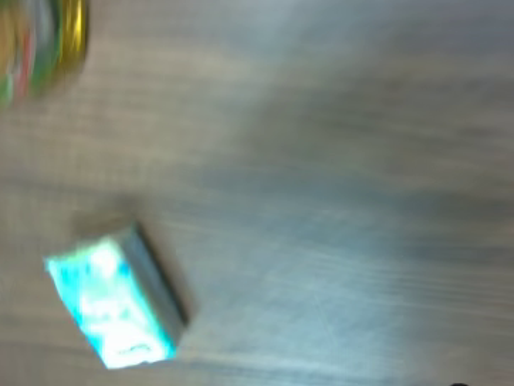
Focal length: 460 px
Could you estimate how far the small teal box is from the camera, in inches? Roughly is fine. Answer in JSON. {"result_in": 10}
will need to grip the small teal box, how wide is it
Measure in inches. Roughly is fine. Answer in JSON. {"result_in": 2}
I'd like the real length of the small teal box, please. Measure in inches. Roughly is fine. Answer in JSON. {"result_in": 3}
